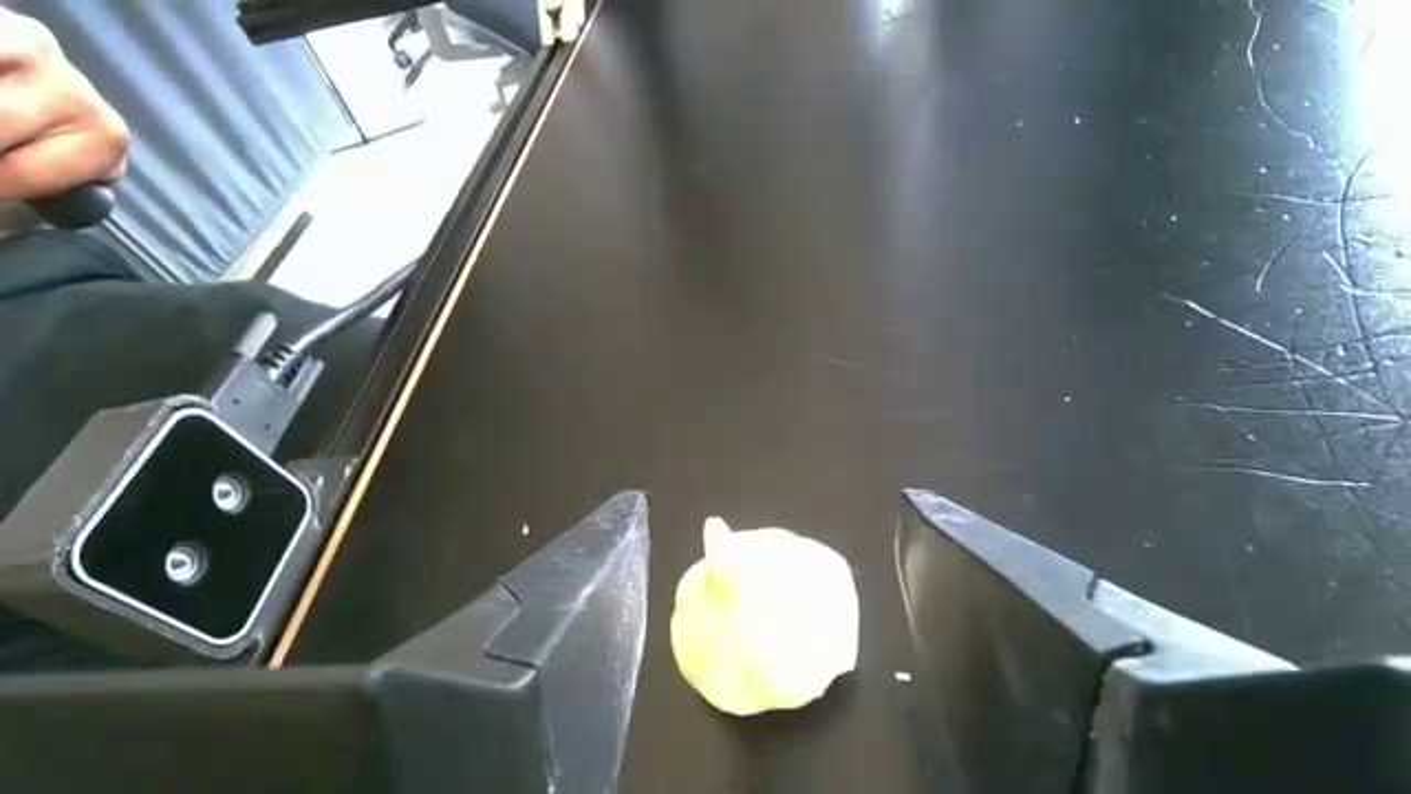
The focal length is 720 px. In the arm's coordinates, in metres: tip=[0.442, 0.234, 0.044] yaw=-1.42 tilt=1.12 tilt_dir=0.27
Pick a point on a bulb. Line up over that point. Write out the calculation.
Bulb: at (763, 614)
Going straight down, the gripper lands at: (827, 631)
Error right in the picture ≈ -0.012 m
Error up in the picture ≈ 0.003 m
Picture right, in the arm's axes = (cos(yaw), sin(yaw)) = (cos(-1.42), sin(-1.42)) = (0.150, -0.989)
Picture up, in the arm's axes = (-sin(yaw), cos(yaw)) = (0.989, 0.150)
Move = error right · picture right + error up · picture up = -0.012 · (0.150, -0.989) + 0.003 · (0.989, 0.150) = (0.001, 0.012) m
Target = tip + move = (0.442, 0.234) + (0.001, 0.012) = (0.443, 0.246) m
Distance to move = √(0.001² + 0.012²) = 0.012 m
Lined up before the move (within 0.02 m)? 0.012 < 0.02, so yes
